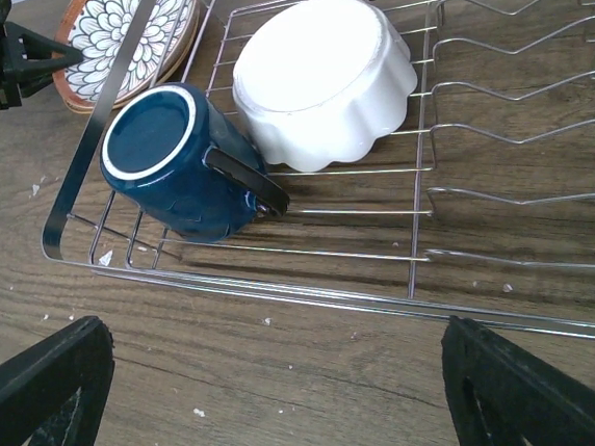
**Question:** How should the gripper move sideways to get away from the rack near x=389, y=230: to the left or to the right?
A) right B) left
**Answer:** B

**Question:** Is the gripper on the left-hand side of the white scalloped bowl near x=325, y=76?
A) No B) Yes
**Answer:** B

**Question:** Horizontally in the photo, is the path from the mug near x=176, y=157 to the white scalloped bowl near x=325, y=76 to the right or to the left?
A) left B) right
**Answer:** B

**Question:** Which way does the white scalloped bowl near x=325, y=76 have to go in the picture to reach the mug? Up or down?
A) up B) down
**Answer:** B

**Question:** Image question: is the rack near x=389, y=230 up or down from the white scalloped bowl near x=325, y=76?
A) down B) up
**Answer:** A

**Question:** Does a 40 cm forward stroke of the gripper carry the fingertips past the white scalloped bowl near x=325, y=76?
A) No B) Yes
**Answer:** B

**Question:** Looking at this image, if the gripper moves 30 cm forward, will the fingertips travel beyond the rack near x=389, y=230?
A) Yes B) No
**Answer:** A

